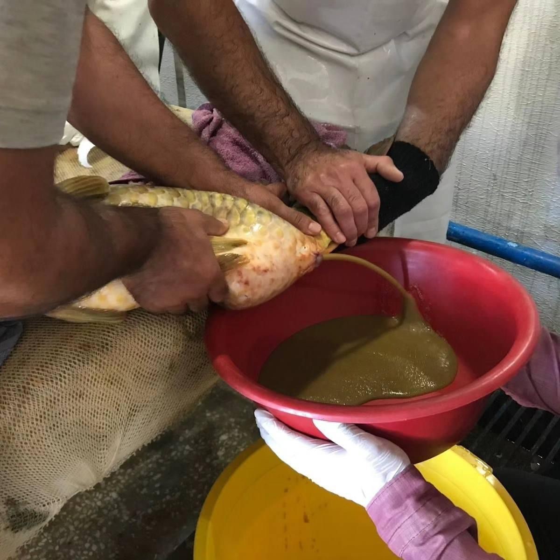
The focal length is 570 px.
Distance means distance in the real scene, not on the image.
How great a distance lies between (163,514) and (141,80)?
82 centimetres

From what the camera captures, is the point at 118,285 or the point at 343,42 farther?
the point at 343,42

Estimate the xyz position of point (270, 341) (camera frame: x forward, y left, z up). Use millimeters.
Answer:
(745, 12, -81)

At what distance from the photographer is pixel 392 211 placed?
81 cm

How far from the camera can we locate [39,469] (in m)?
0.60

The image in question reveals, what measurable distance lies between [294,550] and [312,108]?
0.76 m

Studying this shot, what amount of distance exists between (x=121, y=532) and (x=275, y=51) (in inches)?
37.3

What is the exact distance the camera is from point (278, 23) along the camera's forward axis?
998 millimetres

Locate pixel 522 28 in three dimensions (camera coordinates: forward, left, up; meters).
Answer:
(1.15, -0.49, 0.51)

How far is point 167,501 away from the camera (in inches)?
45.5

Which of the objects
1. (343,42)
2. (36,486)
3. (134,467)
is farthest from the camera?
(134,467)

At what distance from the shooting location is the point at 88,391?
611mm

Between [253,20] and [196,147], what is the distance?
15.3 inches

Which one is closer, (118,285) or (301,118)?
(118,285)

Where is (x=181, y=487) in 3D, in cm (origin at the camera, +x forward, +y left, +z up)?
(118, 20, -43)

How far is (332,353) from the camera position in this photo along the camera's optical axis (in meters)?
0.73

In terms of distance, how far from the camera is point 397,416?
1.71 ft

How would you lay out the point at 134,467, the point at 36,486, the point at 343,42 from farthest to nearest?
the point at 134,467
the point at 343,42
the point at 36,486

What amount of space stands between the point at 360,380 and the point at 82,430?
0.32 meters

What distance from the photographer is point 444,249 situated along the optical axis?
760 mm

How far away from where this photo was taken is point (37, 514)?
635 mm

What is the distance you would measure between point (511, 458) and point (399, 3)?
932mm

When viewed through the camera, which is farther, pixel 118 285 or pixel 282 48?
pixel 282 48
